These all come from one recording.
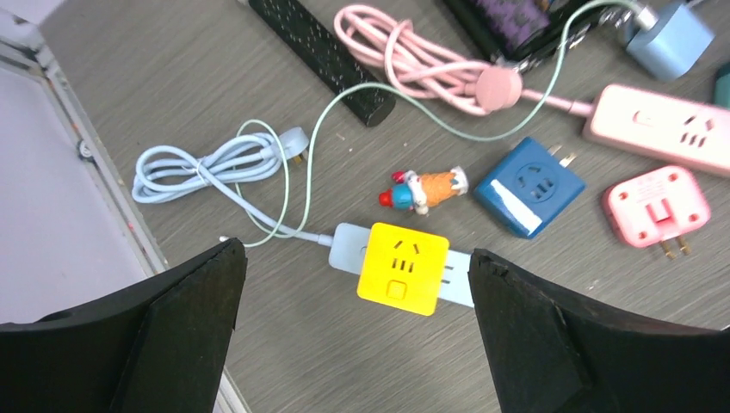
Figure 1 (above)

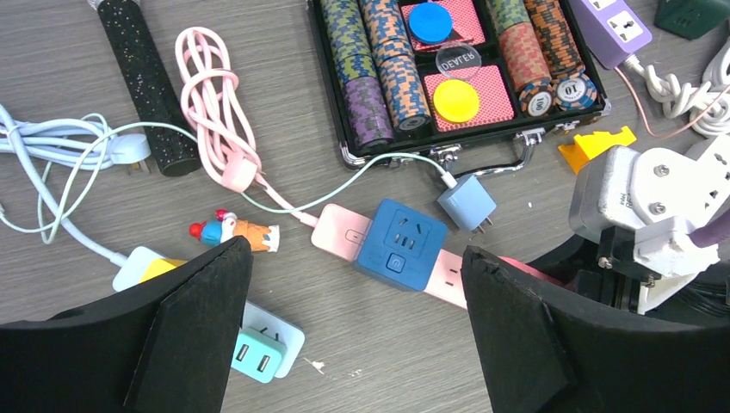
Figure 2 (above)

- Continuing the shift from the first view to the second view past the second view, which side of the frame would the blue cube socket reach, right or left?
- left
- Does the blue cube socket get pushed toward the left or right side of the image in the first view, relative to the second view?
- right
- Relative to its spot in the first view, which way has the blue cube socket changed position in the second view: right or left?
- left
